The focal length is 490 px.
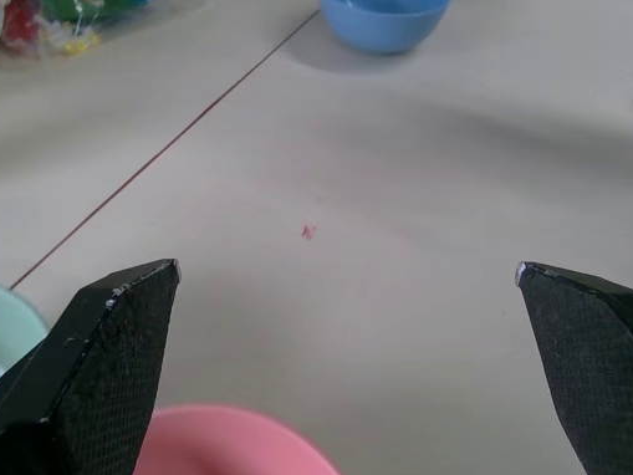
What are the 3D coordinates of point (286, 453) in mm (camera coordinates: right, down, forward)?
(-11, 77, 173)

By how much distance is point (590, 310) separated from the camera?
0.079 metres

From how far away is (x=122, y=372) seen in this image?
72 mm

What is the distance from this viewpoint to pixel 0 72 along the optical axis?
0.384 m

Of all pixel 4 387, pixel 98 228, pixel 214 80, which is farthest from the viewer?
pixel 214 80

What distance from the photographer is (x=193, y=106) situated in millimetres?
378

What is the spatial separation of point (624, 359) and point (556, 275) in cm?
2.1

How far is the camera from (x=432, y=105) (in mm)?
405

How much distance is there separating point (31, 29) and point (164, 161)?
0.181m

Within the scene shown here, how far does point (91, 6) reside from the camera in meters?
0.413

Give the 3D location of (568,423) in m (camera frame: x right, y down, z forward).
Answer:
(0.043, 0.032, 0.085)

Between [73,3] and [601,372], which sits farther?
[73,3]

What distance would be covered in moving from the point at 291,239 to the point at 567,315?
0.220 metres

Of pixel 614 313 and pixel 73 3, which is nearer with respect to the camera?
pixel 614 313

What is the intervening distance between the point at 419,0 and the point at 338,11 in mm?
104

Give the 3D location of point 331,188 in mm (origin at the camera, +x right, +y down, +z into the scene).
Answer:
(10, -32, 328)

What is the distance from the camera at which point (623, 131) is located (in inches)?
16.02

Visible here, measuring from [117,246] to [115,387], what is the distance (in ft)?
0.754

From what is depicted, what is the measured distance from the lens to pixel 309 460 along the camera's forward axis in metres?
0.168

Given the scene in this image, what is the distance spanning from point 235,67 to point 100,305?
0.385m

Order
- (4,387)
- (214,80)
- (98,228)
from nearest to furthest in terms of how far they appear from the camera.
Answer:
(4,387), (98,228), (214,80)

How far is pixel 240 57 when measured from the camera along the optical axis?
43.2 centimetres

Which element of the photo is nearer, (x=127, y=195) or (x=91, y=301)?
(x=91, y=301)
